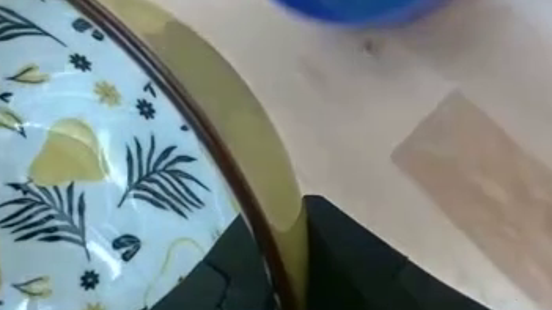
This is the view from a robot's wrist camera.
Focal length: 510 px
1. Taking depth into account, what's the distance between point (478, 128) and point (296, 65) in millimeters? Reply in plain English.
Point (296, 65) lies at a distance from point (478, 128) of about 106 millimetres.
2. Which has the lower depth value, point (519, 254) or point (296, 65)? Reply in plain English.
Between point (519, 254) and point (296, 65), the one more in the foreground is point (519, 254).
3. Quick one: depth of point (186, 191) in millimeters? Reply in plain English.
The distance from the camera to point (186, 191) is 134 millimetres.
